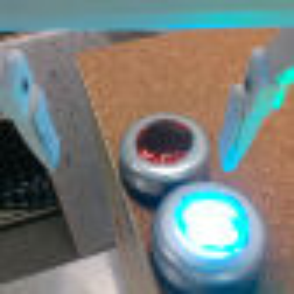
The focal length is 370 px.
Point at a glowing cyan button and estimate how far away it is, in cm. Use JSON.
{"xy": [211, 225], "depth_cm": 21.1}
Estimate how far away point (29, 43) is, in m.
1.015
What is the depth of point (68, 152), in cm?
128.7
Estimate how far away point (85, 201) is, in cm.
147.9
